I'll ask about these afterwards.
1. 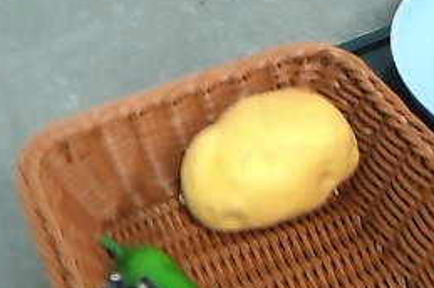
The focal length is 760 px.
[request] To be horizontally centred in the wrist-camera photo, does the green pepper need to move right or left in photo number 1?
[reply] right
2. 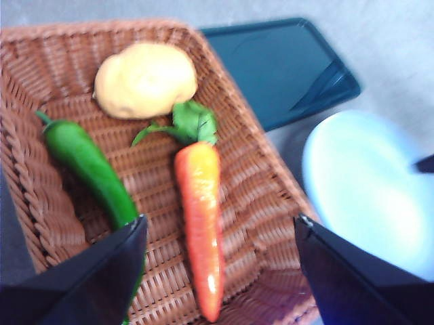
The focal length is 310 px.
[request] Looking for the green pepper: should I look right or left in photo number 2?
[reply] left
